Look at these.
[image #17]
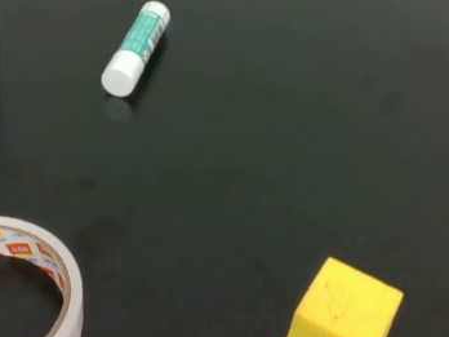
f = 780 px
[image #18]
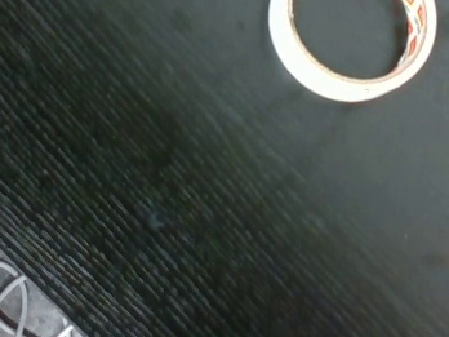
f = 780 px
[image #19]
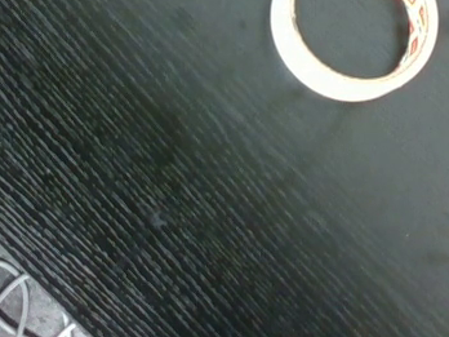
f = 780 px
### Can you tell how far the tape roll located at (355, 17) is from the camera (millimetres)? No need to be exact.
471

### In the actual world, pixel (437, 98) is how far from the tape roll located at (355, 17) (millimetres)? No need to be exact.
70

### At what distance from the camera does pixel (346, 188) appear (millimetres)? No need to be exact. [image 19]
455

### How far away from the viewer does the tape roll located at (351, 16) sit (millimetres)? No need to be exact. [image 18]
470

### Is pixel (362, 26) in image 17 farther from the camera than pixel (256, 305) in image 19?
Yes

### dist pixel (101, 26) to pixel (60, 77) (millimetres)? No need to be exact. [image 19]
38

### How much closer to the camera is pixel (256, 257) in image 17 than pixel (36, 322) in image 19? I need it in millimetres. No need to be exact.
750

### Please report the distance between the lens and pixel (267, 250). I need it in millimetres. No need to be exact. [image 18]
437

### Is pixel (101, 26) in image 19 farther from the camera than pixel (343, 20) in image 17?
No

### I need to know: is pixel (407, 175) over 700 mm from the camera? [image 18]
No

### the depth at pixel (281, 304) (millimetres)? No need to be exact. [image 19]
435

